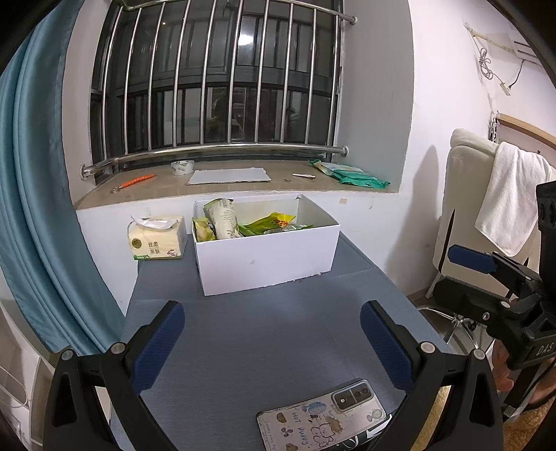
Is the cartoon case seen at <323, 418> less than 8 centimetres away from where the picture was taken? no
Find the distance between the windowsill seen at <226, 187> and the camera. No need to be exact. 61 centimetres
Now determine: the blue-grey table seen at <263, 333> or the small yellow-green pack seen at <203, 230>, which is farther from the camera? the small yellow-green pack
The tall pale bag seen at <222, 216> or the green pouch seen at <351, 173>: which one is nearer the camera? the tall pale bag
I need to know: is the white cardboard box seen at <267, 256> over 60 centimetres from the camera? no
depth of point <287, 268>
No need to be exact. 42 centimetres
